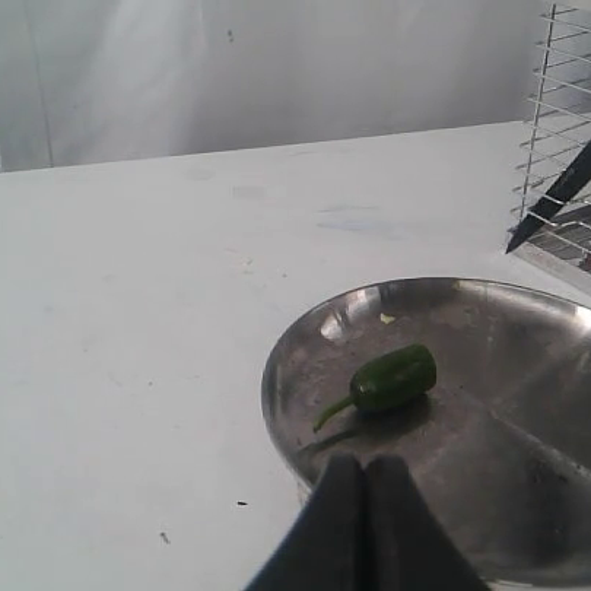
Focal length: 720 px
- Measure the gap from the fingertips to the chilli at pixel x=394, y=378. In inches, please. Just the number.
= 10.7
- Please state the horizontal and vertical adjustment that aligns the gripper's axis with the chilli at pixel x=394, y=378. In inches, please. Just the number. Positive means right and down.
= [0.8, 3.8]
